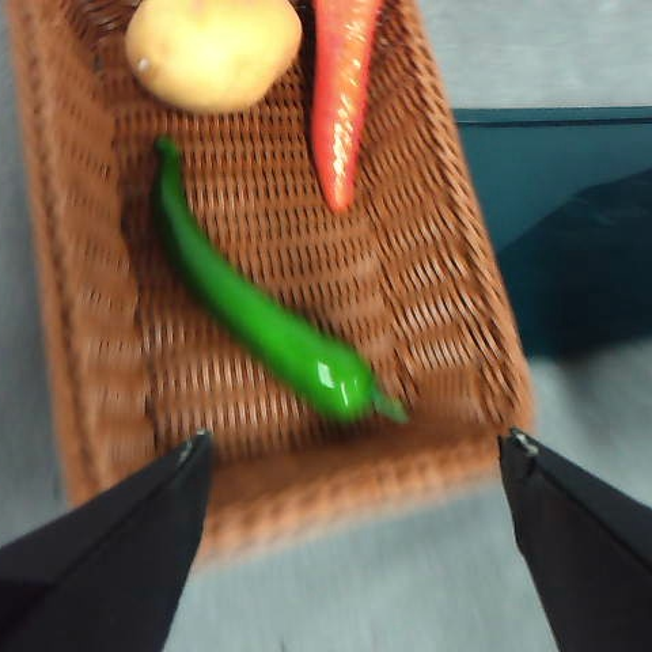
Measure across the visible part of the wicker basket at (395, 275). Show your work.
Actual size: about 19.7 cm
Edges: (41, 287), (485, 236)
Size in pixels = sqrt((485 - 41)^2 + (287 - 236)^2) = 447 px
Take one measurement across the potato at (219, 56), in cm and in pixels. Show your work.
Actual size: about 8.0 cm
Edges: (127, 56), (295, 56)
Size in pixels = 295 - 127 = 168 px
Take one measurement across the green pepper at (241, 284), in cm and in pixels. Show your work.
Actual size: about 14.6 cm
Edges: (155, 186), (359, 418)
Size in pixels = sqrt((359 - 155)^2 + (418 - 186)^2) = 309 px
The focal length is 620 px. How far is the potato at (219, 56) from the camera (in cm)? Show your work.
Depth = focal length * actual size / size in pixels = 620 * 8.0 / 168 = 29.5 cm
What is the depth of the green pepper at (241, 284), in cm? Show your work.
Depth = focal length * actual size / size in pixels = 620 * 14.6 / 309 = 29.3 cm
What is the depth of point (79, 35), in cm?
29.8
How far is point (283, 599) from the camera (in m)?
0.285
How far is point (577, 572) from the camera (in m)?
0.098
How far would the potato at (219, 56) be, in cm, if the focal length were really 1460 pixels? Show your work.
Depth = focal length * actual size / size in pixels = 1460 * 8.0 / 168 = 69.5 cm
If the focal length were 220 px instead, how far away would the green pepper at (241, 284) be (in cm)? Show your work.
Depth = focal length * actual size / size in pixels = 220 * 14.6 / 309 = 10.4 cm
